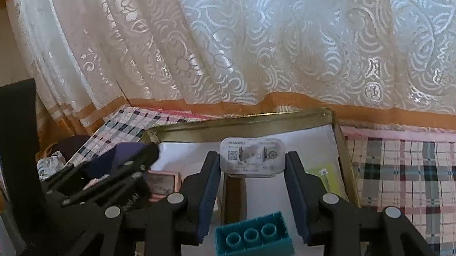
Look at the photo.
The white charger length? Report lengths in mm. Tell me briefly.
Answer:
That's around 35 millimeters.
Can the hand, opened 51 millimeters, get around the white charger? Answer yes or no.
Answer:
yes
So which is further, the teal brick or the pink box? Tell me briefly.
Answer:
I'd go with the pink box.
